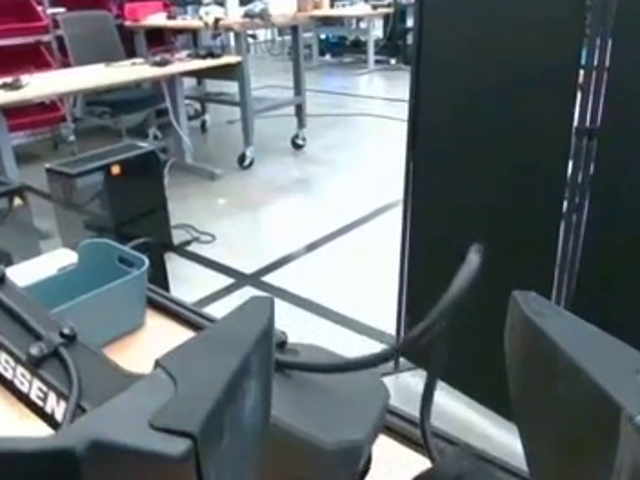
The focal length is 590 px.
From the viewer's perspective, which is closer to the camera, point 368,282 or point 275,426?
point 275,426

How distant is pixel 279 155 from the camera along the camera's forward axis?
4.280 m

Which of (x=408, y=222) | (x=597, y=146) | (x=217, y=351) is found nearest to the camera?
(x=217, y=351)

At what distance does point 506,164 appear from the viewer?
1.469m

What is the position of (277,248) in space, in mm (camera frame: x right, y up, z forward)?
(-211, -38, 2901)

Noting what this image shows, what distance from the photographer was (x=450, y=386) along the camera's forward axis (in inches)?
72.94

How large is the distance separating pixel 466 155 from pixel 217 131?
3.572 meters

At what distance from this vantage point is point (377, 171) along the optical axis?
12.648 ft

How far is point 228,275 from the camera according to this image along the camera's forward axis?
8.764ft

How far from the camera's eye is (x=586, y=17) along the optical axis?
1.217 metres

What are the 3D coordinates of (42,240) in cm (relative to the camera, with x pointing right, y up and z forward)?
(-136.8, -0.4, 287.3)

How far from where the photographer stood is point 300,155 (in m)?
4.260

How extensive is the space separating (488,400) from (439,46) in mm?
1019

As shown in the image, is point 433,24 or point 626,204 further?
point 433,24

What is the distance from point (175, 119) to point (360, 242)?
71.95 inches

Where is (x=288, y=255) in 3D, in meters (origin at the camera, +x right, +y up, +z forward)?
(-0.154, -0.072, 2.834)

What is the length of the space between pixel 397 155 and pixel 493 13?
110.13 inches

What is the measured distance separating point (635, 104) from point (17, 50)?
4029mm

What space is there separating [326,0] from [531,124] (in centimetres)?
378.4

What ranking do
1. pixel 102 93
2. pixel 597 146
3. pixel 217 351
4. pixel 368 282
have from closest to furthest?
pixel 217 351 < pixel 597 146 < pixel 368 282 < pixel 102 93

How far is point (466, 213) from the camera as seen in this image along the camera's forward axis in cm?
160.0

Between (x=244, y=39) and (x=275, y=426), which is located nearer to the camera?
(x=275, y=426)

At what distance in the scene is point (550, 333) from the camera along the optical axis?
8.2cm
